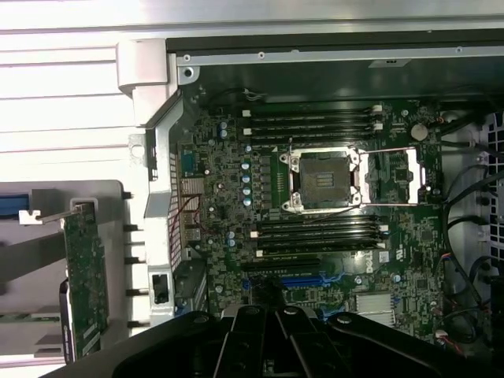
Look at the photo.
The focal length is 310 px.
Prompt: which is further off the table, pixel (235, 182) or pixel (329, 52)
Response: pixel (329, 52)

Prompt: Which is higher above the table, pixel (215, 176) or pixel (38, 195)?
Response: pixel (38, 195)

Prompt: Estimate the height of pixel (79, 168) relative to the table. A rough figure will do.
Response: approximately 0 centimeters

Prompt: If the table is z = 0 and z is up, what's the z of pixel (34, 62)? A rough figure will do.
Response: approximately 0 centimeters

